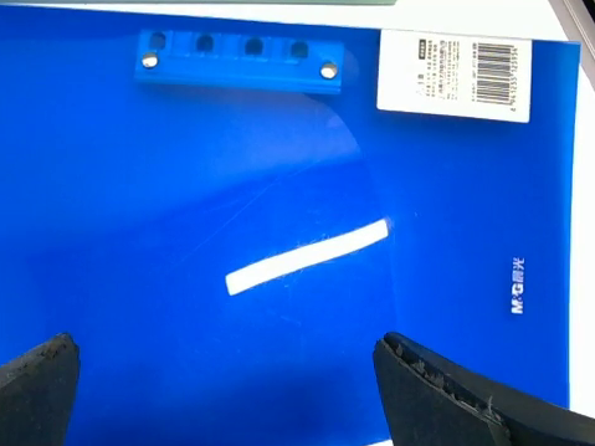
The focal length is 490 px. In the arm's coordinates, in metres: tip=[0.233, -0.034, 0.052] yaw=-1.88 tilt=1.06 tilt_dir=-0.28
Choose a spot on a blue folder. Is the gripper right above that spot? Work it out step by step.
Blue folder: pixel (96, 200)
Where the gripper would land: (235, 352)
Gap right in the picture ≈ -0.065 m
Gap up in the picture ≈ 0.072 m
Picture right, in the arm's axes = (cos(yaw), sin(yaw)) = (cos(-1.88), sin(-1.88)) = (-0.304, -0.953)
Picture up, in the arm's axes = (-sin(yaw), cos(yaw)) = (0.953, -0.304)
Move = gap right × picture right + gap up × picture up = -0.065 × (-0.304, -0.953) + 0.072 × (0.953, -0.304) = (0.088, 0.040) m
Target = tip + move = (0.233, -0.034) + (0.088, 0.040) = (0.321, 0.006) m
Length of the move = √(0.088² + 0.040²) = 0.097 m
Lined up (within 0.02 m)? 0.097 ≥ 0.02, so no
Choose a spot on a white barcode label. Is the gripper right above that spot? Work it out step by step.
White barcode label: pixel (432, 73)
Where the gripper would land: (235, 352)
Gap right in the picture ≈ 0.094 m
Gap up in the picture ≈ 0.126 m
Picture right, in the arm's axes = (cos(yaw), sin(yaw)) = (cos(-1.88), sin(-1.88)) = (-0.304, -0.953)
Picture up, in the arm's axes = (-sin(yaw), cos(yaw)) = (0.953, -0.304)
Move = gap right × picture right + gap up × picture up = 0.094 × (-0.304, -0.953) + 0.126 × (0.953, -0.304) = (0.092, -0.128) m
Target = tip + move = (0.233, -0.034) + (0.092, -0.128) = (0.325, -0.162) m
Length of the move = √(0.092² + (-0.128)²) = 0.158 m
Lined up (within 0.02 m)? 0.158 ≥ 0.02, so no
